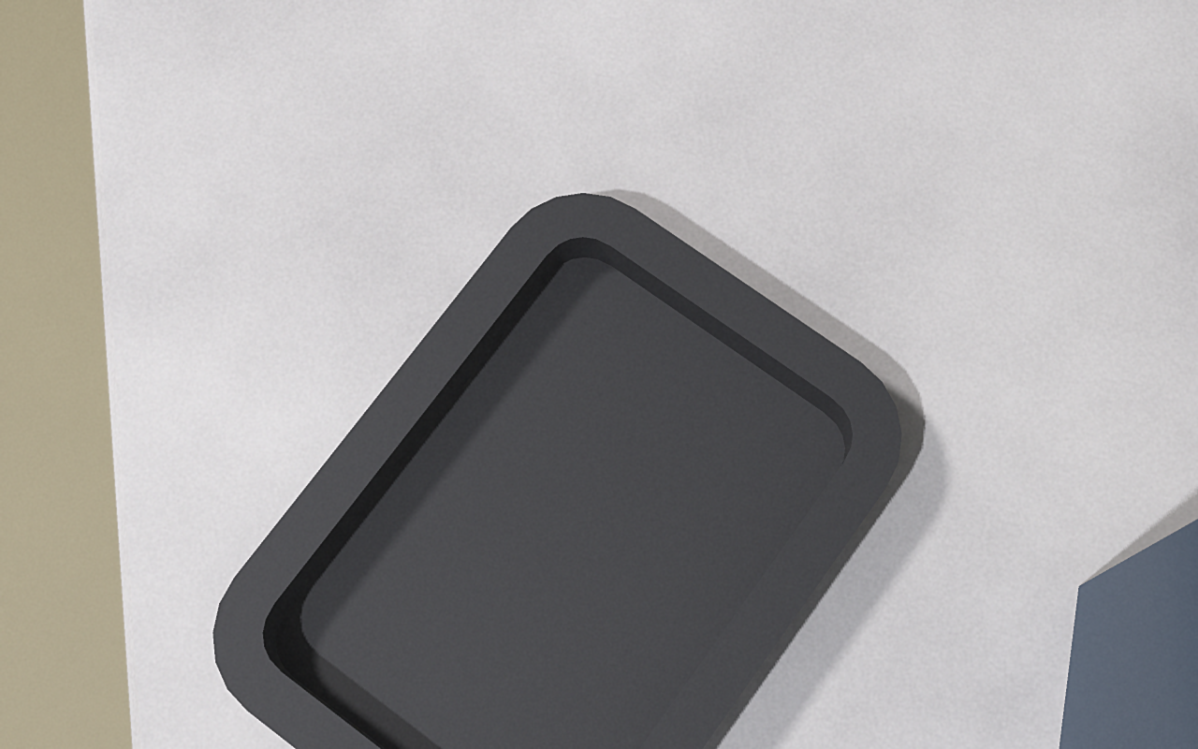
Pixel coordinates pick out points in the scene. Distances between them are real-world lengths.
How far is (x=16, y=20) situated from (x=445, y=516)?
0.809m

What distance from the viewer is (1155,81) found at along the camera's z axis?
287 mm

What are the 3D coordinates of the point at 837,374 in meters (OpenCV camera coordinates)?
(0.037, 0.000, 0.261)

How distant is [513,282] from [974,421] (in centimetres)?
7.8

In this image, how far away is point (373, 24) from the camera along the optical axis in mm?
293

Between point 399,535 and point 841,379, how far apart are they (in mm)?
74

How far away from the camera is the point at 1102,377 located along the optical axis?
27.3 cm

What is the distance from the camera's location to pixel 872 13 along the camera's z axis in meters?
0.291

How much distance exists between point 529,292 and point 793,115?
56 mm

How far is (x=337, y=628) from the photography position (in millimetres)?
262

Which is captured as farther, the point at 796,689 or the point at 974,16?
the point at 974,16

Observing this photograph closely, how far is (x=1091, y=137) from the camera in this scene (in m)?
0.284

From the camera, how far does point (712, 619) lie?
0.857 ft

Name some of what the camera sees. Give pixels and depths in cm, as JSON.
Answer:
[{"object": "tray", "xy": [563, 508], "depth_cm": 26.6}]

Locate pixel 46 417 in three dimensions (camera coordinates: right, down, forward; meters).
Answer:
(-0.300, 0.023, 0.913)

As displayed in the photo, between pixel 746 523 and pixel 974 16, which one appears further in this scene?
pixel 974 16

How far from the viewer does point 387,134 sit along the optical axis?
0.942 ft

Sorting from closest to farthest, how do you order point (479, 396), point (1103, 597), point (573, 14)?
1. point (1103, 597)
2. point (479, 396)
3. point (573, 14)
